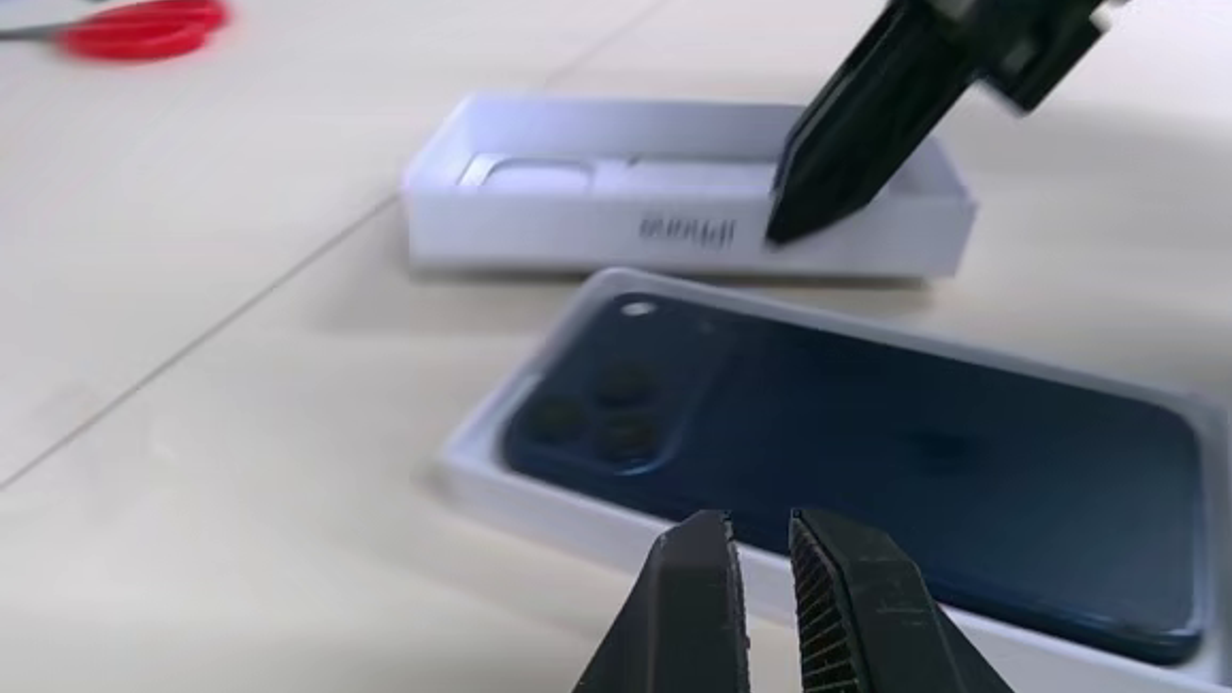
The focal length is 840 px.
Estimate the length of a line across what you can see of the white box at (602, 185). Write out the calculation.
Physical span ≈ 18.3 cm
Edge pixels: (403, 180), (968, 195)
Span in pixels = √((968 - 403)² + (195 - 180)²) = 565 px
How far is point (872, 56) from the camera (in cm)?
23.0
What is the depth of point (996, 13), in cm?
20.7
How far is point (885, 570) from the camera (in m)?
0.076
